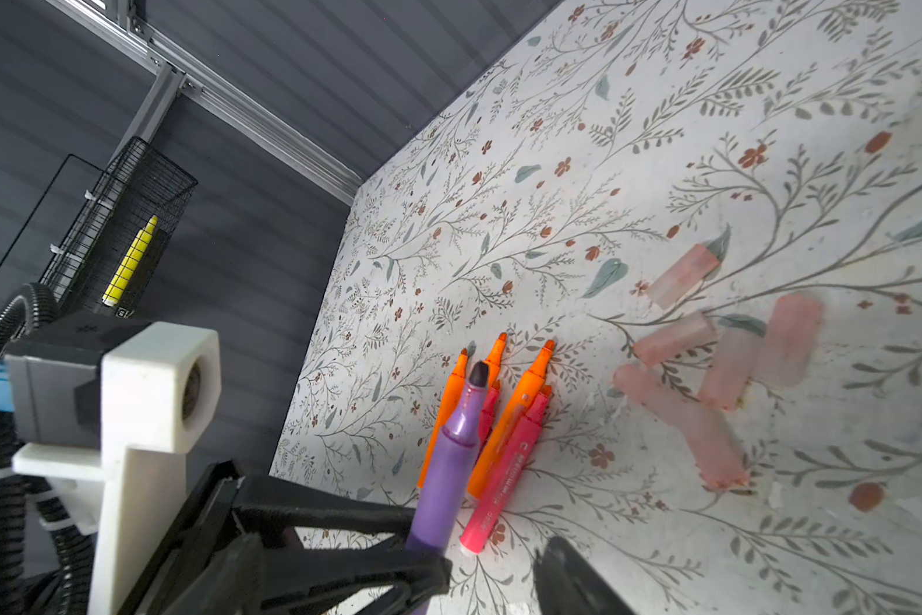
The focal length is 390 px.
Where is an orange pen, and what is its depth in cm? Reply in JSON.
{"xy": [532, 380], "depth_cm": 27.3}
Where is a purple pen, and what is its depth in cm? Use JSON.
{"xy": [458, 441], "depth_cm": 12.9}
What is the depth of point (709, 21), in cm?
27.6
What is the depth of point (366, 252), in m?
0.659
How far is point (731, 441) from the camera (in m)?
0.183
